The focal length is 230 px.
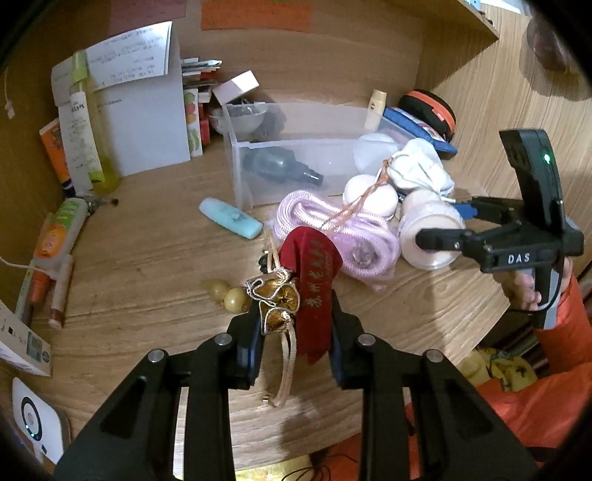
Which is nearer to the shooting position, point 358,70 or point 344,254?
point 344,254

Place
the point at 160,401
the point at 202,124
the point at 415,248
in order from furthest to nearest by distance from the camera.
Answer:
1. the point at 202,124
2. the point at 415,248
3. the point at 160,401

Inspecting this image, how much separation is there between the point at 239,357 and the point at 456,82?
616mm

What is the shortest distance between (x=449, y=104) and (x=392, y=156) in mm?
378

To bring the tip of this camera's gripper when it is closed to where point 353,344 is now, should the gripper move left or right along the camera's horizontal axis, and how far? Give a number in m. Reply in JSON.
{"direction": "right", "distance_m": 0.022}

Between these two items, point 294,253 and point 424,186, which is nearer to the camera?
point 294,253

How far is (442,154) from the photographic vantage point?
422 mm

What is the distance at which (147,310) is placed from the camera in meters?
0.146

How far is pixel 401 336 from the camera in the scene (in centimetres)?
15.2

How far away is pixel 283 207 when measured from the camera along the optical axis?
205mm

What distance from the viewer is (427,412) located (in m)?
0.045

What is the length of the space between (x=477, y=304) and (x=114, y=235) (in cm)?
39.4

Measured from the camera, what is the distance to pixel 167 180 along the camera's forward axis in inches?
10.51

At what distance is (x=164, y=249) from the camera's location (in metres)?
0.189

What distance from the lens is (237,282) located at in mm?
176

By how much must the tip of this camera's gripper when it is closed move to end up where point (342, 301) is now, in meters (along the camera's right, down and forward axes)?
(0.037, 0.015, 0.042)

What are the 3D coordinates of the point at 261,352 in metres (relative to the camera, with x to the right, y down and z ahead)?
(-0.014, 0.046, 0.083)

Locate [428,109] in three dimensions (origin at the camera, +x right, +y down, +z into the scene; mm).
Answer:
(293, -285, 377)

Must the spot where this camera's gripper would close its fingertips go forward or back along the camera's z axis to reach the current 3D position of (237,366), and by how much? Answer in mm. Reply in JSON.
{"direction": "back", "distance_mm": 61}

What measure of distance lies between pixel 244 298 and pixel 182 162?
25.8 centimetres

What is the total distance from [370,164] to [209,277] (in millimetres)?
211

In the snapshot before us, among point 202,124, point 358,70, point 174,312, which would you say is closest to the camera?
point 174,312

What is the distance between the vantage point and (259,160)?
19.5cm

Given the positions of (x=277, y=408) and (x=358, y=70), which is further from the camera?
(x=358, y=70)

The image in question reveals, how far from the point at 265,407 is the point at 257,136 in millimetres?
350

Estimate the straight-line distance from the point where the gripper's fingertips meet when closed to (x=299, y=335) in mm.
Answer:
45

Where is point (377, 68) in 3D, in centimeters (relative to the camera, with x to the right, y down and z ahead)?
(19.5, -40.3, 39.8)
